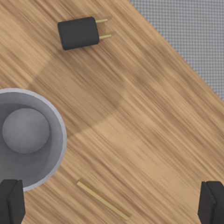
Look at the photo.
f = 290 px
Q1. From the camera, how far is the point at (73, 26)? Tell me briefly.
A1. 32.9 cm, roughly.

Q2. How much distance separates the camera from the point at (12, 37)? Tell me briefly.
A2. Maybe 33.5 cm.

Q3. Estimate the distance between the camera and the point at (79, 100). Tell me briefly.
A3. Roughly 35.1 cm from the viewpoint.

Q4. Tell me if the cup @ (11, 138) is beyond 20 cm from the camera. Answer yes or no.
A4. yes

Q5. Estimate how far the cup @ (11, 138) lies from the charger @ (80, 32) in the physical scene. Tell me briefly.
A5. About 14.4 cm, straight-line.

